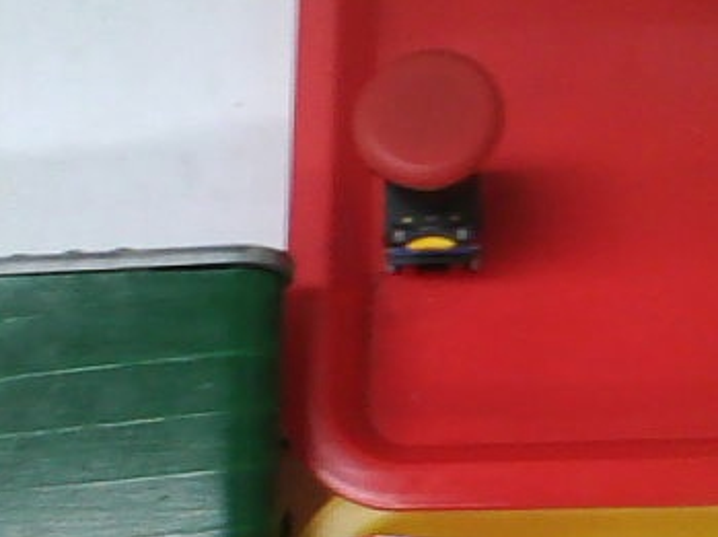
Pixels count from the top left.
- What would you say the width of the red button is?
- approx. 3.8 cm
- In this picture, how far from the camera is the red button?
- approx. 26.3 cm
